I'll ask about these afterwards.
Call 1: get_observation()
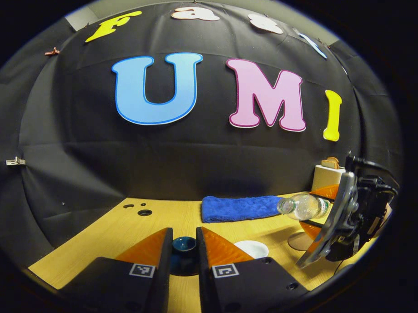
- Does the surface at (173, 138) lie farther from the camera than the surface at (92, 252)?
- Yes
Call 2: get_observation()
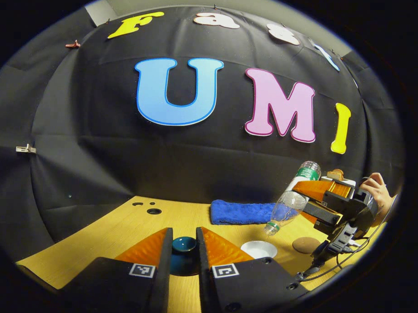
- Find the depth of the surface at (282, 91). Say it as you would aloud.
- Forty-eight centimetres
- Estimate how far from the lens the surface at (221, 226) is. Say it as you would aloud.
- Forty-one centimetres
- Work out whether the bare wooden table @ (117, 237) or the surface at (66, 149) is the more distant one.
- The surface at (66, 149)
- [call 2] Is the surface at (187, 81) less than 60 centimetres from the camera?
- Yes
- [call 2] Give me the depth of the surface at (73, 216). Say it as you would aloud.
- Thirty-five centimetres
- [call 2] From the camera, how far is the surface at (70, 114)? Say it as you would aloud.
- Thirty-seven centimetres
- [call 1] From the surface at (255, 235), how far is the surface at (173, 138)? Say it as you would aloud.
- Forty-three centimetres
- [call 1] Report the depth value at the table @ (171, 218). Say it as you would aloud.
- Forty-three centimetres
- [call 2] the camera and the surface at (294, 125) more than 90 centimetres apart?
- No
